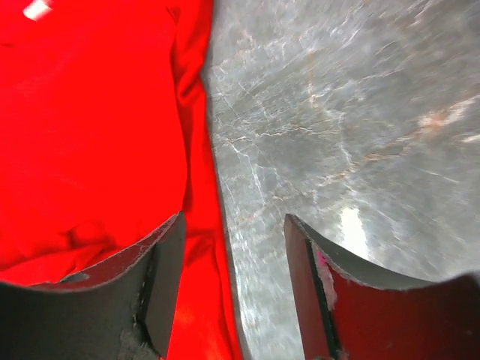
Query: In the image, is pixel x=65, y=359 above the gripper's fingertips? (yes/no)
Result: No.
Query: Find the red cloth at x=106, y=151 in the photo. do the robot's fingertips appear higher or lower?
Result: The robot's fingertips are lower in the photo.
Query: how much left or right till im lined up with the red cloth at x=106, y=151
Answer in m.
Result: Just about 0.109 meters left.
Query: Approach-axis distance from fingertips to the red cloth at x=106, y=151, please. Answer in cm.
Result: Looks like 9.8 centimeters.
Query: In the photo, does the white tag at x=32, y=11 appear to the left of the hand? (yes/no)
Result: Yes
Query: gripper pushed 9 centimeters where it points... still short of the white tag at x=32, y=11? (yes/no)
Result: Yes
